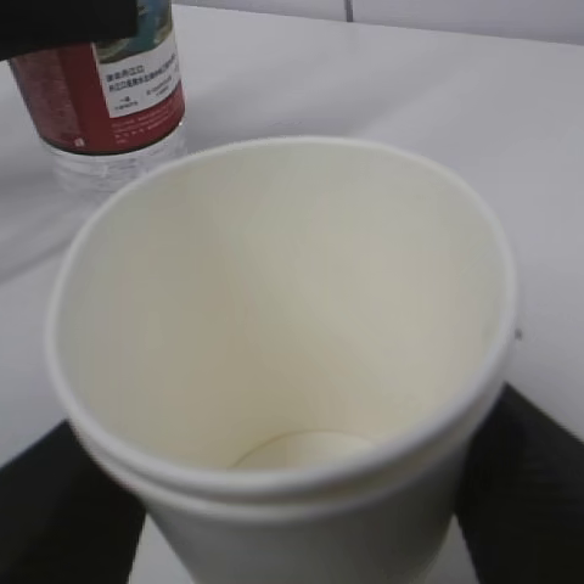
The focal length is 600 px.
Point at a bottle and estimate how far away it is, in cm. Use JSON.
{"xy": [105, 104], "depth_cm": 22.0}
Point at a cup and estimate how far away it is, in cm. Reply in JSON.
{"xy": [281, 321], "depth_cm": 13.6}
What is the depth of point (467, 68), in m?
0.365
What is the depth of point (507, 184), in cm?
25.9
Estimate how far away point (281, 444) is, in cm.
16.0
